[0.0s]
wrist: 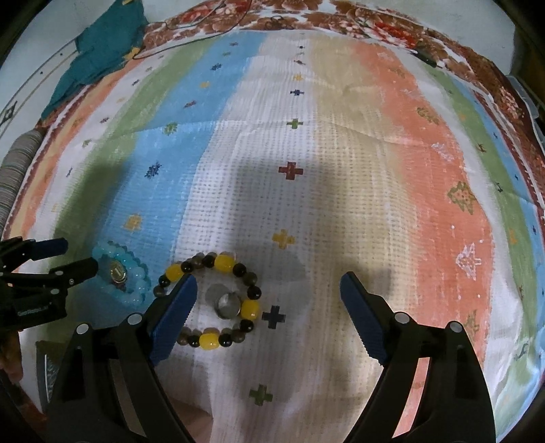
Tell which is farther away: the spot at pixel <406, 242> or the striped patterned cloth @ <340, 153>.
striped patterned cloth @ <340, 153>
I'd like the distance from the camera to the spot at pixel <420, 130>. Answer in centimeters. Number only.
19.3
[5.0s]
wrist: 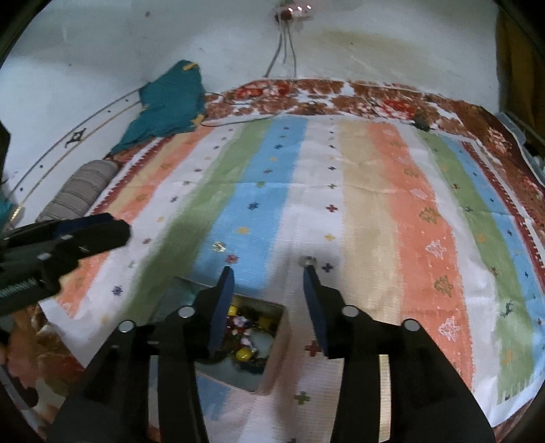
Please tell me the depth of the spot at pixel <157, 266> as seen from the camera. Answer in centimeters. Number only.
30.7
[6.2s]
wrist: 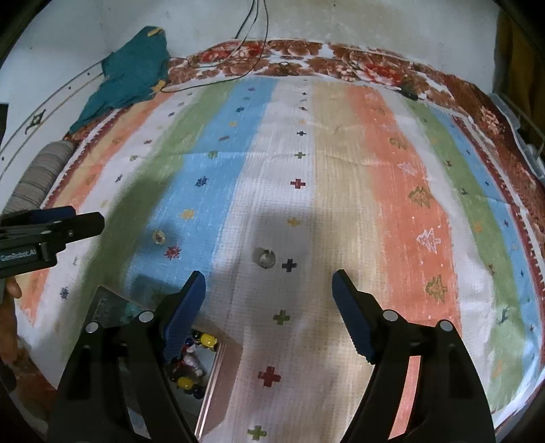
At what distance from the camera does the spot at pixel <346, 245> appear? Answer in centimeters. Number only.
22.6
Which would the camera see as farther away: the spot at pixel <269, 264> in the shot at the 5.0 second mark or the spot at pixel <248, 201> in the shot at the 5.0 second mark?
spot at pixel <248, 201> in the shot at the 5.0 second mark
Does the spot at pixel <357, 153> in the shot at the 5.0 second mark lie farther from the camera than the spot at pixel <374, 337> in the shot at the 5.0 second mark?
Yes.
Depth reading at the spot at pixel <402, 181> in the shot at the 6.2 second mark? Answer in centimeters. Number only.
27.4
